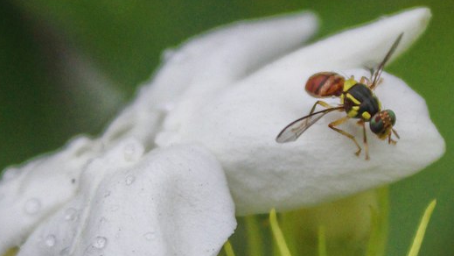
Check whether the distance from the camera to the white flower at column 162, row 202 exceeds 0.3 metres. Return a boolean.
False
At what distance from the camera does the white petal at column 319, row 146 appear?
0.125 metres from the camera.
What is the distance between the camera and the point at column 347, row 233?
0.136 metres or so.
What's the distance to the point at column 352, row 126 from the camera position?
Somewhere near 0.125 metres.
Distance of the point at column 298, row 122 from camera < 0.2 metres? Return a boolean.
True
what is distance between the white flower at column 162, row 202 and the white petal at column 319, row 146
I get 0.011 metres.
What depth would a depth sensor at the camera report for the point at column 324, row 155?
The depth is 0.124 metres.
